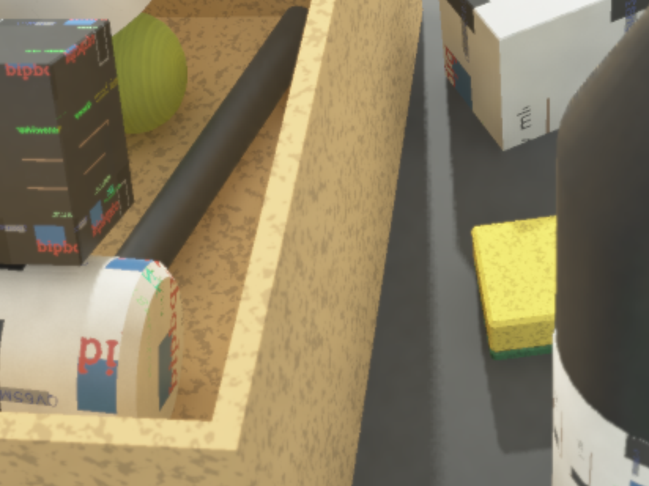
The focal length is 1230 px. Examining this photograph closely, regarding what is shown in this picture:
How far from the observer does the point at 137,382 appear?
489 mm

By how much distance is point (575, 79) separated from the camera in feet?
2.03

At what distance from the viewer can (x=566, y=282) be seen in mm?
328

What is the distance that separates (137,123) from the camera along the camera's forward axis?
649 millimetres

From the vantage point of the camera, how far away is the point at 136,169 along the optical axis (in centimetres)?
66.1

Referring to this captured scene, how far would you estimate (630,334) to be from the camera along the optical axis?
1.010 ft

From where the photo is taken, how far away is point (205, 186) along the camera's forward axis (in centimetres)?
61.7

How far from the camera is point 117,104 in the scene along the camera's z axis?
1.730ft

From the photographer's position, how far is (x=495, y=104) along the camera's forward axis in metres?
0.62
